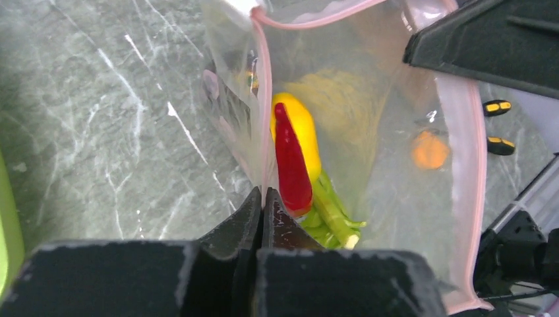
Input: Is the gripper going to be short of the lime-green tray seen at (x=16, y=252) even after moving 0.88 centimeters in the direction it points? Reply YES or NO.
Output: YES
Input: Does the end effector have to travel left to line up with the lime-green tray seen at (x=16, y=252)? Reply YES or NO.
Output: YES
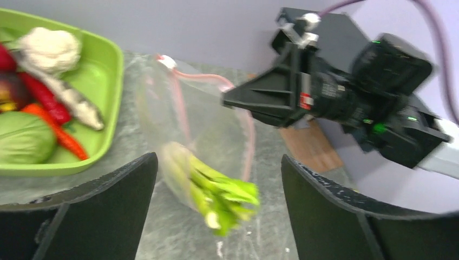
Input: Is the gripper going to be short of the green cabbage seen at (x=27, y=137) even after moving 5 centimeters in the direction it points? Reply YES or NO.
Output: YES
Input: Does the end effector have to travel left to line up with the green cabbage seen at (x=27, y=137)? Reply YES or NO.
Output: YES
